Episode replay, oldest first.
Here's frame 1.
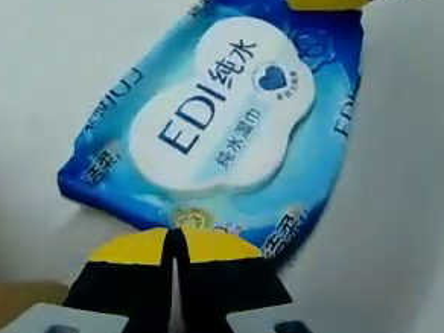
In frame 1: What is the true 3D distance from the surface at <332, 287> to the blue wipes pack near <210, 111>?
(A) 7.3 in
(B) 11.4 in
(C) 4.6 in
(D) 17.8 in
(C)

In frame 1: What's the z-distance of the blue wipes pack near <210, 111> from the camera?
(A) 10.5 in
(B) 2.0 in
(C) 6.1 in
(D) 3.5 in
(C)

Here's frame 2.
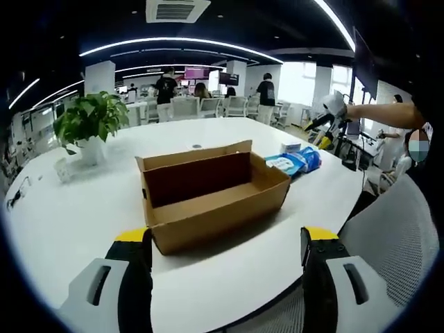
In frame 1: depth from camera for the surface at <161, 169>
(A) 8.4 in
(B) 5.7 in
(B)

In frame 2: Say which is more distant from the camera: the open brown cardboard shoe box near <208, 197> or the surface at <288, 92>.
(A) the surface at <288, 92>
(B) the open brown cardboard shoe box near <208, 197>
(A)

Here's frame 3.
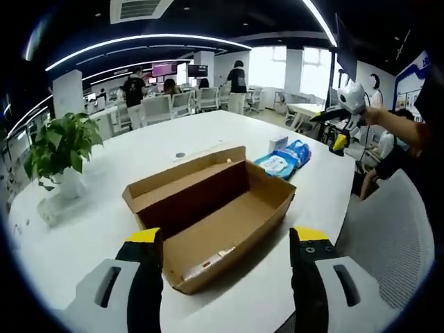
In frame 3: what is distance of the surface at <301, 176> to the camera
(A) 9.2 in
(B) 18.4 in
(B)

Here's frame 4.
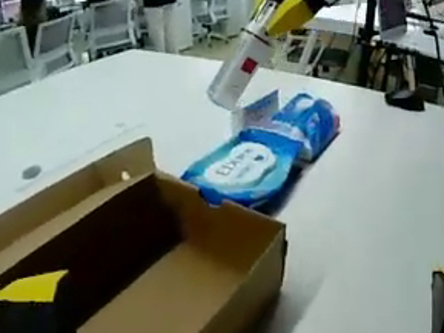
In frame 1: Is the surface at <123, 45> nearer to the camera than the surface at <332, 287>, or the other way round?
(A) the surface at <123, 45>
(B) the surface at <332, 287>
(B)

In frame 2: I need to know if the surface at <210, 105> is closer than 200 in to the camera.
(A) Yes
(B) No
(A)

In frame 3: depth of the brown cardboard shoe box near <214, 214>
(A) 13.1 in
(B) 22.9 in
(A)

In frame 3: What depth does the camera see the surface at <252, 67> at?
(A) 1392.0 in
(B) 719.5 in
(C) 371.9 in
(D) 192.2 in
(D)

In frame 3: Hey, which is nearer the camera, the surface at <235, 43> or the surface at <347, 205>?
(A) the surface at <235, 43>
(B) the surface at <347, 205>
(B)

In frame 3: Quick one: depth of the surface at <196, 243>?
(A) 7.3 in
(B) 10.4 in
(B)

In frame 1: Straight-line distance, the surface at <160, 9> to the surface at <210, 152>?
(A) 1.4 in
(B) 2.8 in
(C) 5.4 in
(C)

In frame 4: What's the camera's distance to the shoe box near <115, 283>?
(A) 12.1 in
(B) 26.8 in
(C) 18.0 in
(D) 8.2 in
(A)

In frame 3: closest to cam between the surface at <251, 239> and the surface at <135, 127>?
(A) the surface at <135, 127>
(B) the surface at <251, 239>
(B)

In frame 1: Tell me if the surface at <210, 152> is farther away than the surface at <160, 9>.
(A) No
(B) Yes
(A)

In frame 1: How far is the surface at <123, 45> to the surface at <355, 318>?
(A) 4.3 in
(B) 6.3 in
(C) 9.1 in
(C)

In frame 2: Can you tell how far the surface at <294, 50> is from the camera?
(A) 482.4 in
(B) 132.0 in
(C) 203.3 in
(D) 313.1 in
(B)

